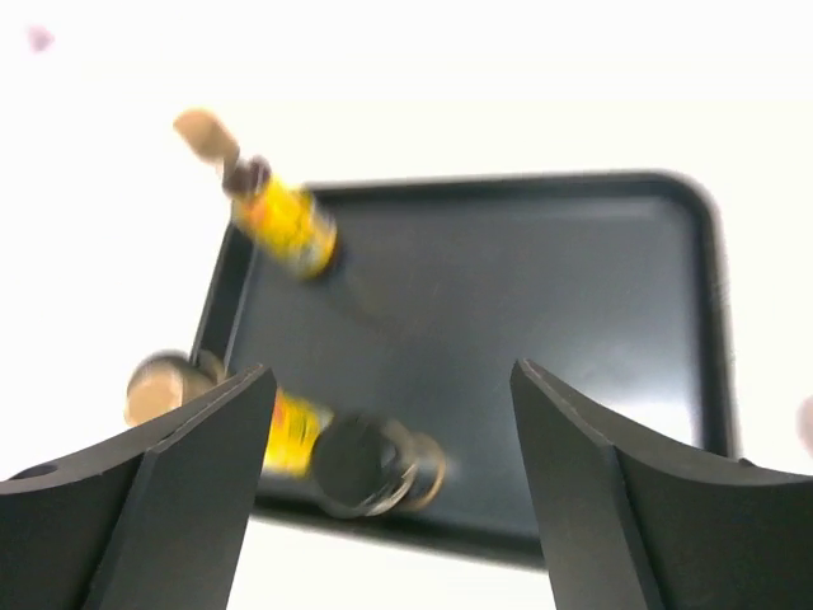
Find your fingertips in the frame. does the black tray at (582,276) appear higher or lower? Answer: Higher.
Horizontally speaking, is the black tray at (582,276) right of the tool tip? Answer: Yes.
